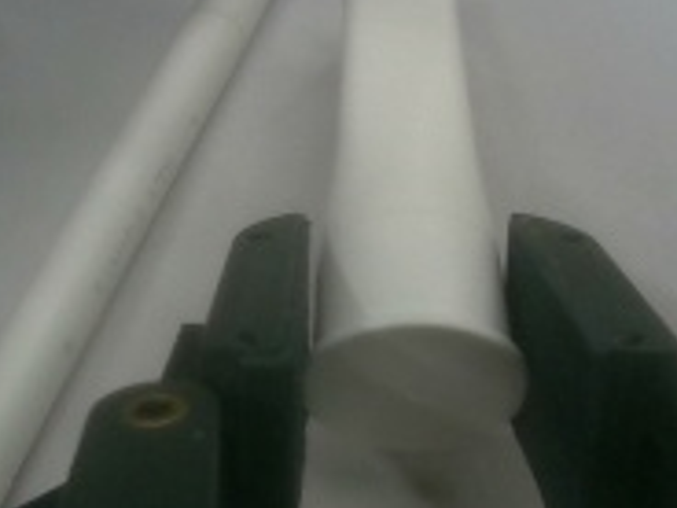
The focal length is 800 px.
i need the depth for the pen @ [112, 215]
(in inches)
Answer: 5.3 inches
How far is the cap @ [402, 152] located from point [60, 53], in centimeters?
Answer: 11.0 centimeters
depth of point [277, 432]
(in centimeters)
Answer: 6.9 centimeters
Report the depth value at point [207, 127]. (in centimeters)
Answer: 15.6 centimeters
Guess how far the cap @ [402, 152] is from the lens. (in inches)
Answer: 3.6 inches
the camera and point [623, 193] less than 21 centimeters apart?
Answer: yes
